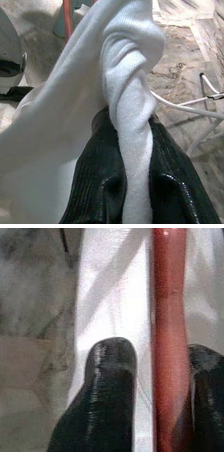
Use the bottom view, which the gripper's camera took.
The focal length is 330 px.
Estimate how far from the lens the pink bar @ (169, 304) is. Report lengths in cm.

It's about 8.8 centimetres away.

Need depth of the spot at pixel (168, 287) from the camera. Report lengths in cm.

Around 8.9 centimetres.

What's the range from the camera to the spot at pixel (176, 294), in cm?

Somewhere near 9.0 centimetres.

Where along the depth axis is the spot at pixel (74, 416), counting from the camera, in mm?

Roughly 65 millimetres.

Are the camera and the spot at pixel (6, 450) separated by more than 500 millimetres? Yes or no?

yes

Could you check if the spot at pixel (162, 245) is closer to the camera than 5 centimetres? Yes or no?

no

